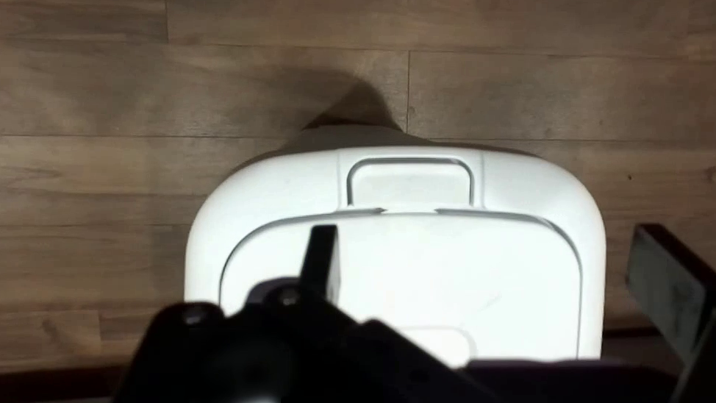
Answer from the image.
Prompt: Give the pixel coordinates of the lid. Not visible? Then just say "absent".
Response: (456,265)

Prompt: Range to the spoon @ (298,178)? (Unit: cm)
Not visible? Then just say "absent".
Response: absent

